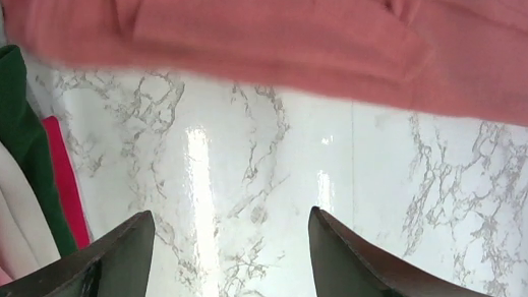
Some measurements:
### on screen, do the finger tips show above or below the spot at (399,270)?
above

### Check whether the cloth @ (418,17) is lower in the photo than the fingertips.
no

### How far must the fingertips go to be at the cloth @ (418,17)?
243 mm

